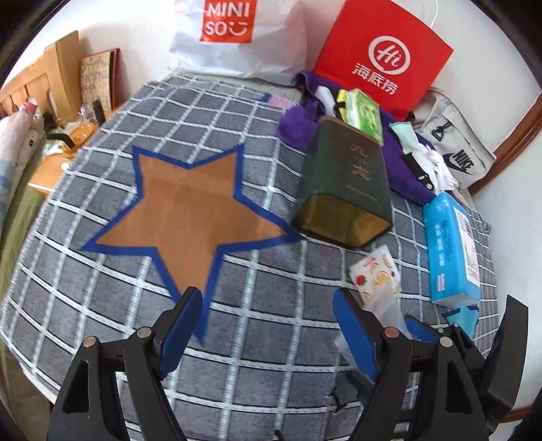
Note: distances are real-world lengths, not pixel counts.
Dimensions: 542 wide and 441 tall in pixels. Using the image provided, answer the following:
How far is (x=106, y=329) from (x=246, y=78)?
0.40 metres

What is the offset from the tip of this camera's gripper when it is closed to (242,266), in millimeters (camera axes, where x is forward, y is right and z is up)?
(34, -20, 11)

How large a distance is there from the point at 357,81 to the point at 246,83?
0.715ft

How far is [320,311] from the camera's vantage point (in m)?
0.17

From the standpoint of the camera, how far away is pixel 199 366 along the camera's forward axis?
0.409 ft

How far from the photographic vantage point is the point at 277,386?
0.13 metres

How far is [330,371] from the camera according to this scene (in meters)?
0.14

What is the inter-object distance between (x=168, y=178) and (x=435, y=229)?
13.60 inches

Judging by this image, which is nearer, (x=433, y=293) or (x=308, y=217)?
(x=308, y=217)

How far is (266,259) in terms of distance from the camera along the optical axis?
0.569 feet

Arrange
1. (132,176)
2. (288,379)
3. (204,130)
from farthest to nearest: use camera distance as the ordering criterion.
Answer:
(204,130)
(132,176)
(288,379)

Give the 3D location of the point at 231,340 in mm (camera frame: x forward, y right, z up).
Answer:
(139, -27, -77)

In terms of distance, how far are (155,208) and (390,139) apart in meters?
0.42

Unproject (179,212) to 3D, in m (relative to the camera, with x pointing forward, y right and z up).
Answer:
(0.169, -0.077, 0.020)

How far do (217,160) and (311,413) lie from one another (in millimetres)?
254

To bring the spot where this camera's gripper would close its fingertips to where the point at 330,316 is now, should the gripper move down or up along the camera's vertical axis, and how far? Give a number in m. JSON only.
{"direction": "down", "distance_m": 0.034}

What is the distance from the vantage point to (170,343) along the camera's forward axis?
68 millimetres

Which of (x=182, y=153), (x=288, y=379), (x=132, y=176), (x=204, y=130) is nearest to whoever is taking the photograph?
(x=288, y=379)

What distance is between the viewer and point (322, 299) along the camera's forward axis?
17.0 centimetres

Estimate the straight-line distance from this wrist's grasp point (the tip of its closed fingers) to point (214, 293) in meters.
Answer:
0.04

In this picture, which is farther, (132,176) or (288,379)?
(132,176)

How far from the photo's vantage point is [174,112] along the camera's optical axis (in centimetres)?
22.0

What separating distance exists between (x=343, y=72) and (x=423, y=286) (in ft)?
1.29

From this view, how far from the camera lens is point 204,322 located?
0.14 meters

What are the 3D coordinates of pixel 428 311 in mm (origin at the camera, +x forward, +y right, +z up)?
(196, 206, -97)

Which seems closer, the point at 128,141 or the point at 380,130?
the point at 128,141

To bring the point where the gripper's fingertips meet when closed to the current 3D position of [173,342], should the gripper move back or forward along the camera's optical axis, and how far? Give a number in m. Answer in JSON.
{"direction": "back", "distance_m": 0.060}
